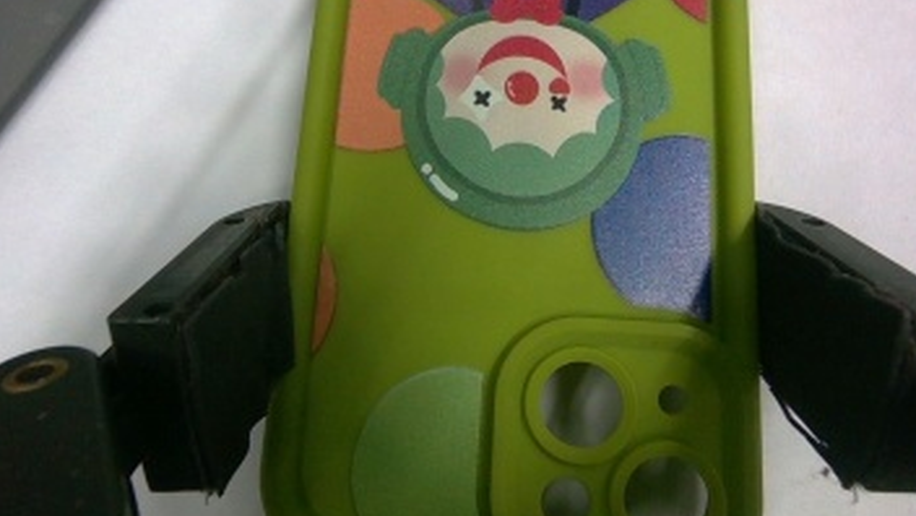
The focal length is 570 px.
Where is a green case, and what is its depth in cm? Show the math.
Location: (519, 389)
Endpoints: (292, 216), (750, 216)
Apparent size = 750 − 292 = 458 px
Physical size ≈ 6.8 cm
Distance from the camera = focal length × physical size ÷ apparent size = 570 × 6.8 ÷ 458 = 8.5 cm
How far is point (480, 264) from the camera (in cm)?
8.3
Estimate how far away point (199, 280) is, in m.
0.066
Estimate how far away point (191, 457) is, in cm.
6.1
